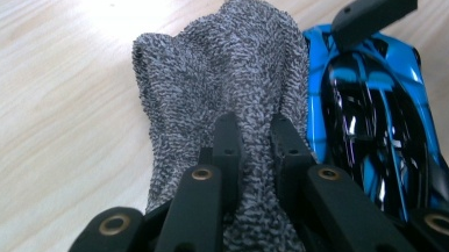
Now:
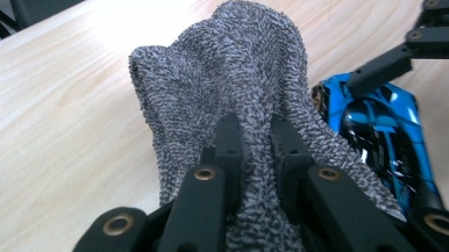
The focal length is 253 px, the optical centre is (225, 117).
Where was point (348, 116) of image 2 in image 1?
[332, 73]
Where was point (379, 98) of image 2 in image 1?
[372, 51]
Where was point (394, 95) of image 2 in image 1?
[391, 49]
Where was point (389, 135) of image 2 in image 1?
[385, 95]
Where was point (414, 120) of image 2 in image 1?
[416, 78]
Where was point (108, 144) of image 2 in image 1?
[22, 113]
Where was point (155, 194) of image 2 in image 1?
[78, 177]
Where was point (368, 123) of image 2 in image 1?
[357, 81]
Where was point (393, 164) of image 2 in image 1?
[391, 131]
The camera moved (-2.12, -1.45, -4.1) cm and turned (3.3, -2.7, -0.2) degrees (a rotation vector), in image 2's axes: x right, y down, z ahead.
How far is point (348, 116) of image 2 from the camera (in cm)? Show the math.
Same point in image 1: (332, 73)
Lens distortion: small
Without the rotation = (332, 73) rotated by (-3.3, 2.7, 0.2) degrees = (346, 88)
Parallax in y = 88 − 116 = -28 px
Pixels from centre = 88 − 117 = -29 px
Depth = (focal length × move down − pixels from centre × move ahead) ÷ parallax = (253 × (-1.45) − (-29) × (-4.1)) ÷ (-28) = (-366.85 − 118.9) ÷ (-28) = -485.75 ÷ (-28) = 17.3 cm
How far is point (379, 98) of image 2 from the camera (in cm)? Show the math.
Same point in image 1: (372, 51)
Lens distortion: small
Without the rotation = (372, 51) rotated by (-3.3, 2.7, 0.2) degrees = (386, 65)
Parallax in y = 65 − 98 = -33 px
Pixels from centre = 65 − 117 = -52 px
Depth = (focal length × move down − pixels from centre × move ahead) ÷ parallax = (253 × (-1.45) − (-52) × (-4.1)) ÷ (-33) = (-366.85 − 213.2) ÷ (-33) = -580.05 ÷ (-33) = 17.6 cm
